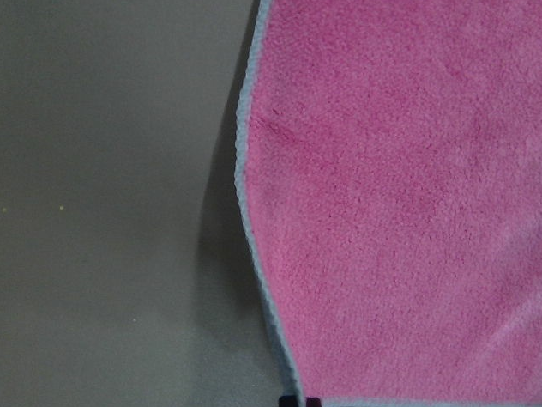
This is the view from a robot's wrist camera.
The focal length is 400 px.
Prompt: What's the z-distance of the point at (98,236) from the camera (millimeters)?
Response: Maybe 165 mm.

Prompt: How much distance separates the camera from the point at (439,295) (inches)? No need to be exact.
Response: Around 8 in.

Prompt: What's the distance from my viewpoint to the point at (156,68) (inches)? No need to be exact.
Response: The camera is 6 in from the point at (156,68).

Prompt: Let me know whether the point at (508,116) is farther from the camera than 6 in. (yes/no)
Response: yes

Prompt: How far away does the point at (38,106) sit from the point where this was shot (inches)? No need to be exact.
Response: The camera is 6 in from the point at (38,106).

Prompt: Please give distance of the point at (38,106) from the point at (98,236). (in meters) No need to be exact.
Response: Somewhere around 0.06 m.

